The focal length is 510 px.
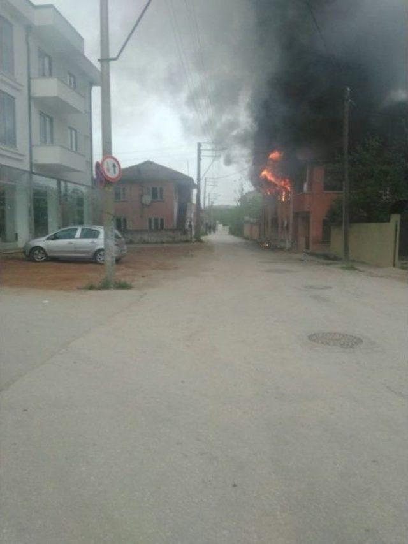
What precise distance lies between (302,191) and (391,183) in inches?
365

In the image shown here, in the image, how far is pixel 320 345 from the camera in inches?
250

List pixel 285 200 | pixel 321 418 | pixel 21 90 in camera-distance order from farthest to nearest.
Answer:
pixel 285 200 > pixel 21 90 > pixel 321 418

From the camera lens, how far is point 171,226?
43.9m

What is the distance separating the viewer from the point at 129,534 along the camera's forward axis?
101 inches

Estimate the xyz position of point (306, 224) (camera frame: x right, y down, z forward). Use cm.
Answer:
(619, -285, 3100)

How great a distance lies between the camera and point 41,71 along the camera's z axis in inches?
869

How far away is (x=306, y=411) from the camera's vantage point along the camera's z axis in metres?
4.16

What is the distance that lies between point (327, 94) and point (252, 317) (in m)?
18.2

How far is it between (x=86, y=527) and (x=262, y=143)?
25.7 m

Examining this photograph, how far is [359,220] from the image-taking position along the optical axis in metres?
23.7

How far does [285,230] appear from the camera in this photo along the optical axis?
3484cm

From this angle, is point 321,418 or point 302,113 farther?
point 302,113

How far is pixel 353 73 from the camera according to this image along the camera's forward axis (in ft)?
75.8

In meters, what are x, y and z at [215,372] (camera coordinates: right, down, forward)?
(0.12, 1.02, 5.24)

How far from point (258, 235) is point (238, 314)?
135ft

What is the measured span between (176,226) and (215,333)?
1520 inches

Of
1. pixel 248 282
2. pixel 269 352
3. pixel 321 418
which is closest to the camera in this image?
pixel 321 418

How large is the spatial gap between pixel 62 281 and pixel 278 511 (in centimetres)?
1075

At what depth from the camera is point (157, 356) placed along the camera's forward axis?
19.1 feet

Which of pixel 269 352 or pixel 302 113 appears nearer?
pixel 269 352

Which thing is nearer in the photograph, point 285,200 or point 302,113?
point 302,113

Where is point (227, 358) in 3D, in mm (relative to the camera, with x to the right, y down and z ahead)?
(269, 969, 5770)
